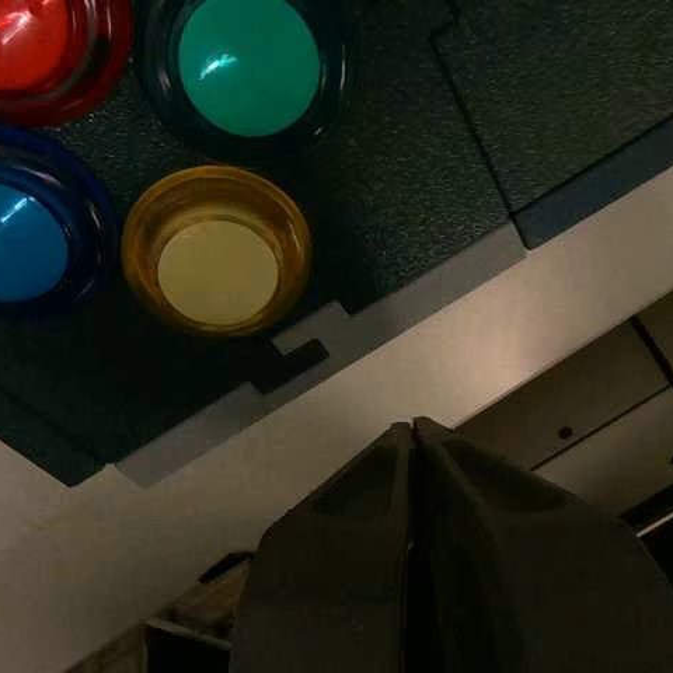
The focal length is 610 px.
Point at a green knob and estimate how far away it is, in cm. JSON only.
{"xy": [244, 52], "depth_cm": 9.3}
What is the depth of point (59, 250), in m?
0.10
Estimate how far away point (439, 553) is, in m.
0.12
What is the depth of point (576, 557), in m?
0.07
